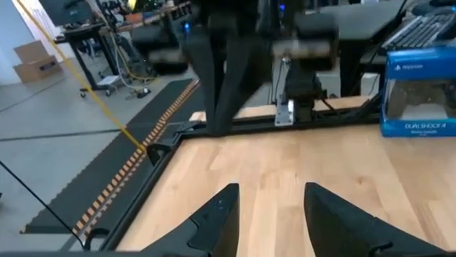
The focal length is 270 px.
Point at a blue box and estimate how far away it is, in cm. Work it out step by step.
Position in the image: (434, 75)
Edge pixels: (436, 47), (436, 136)
Apparent size = 136 - 47 = 89 px
Actual size ≈ 19.3 cm
Distance = focal length * actual size / apparent size = 270 * 19.3 / 89 = 58.6 cm
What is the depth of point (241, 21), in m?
0.218
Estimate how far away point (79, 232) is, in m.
1.747
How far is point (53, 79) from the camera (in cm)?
539.5
